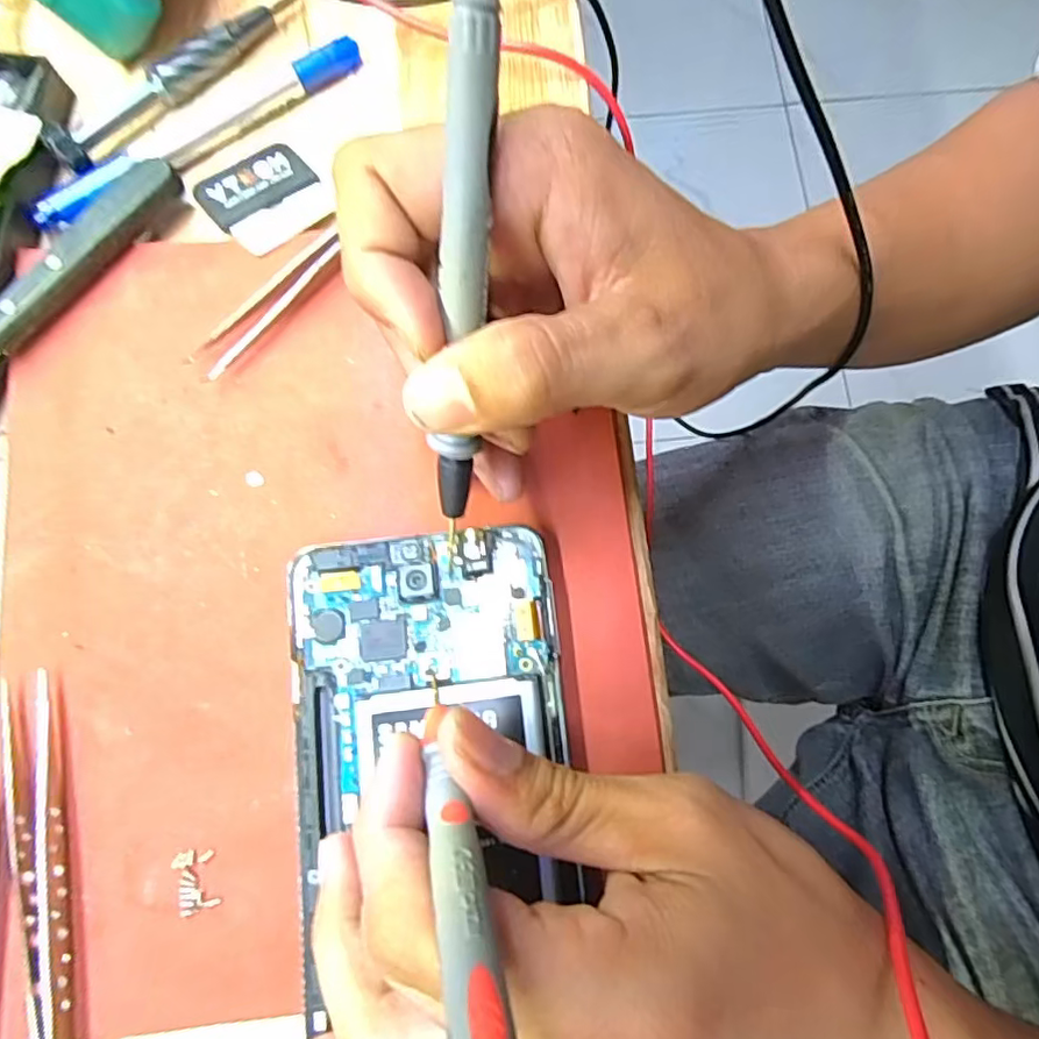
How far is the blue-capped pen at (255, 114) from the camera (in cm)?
23.7
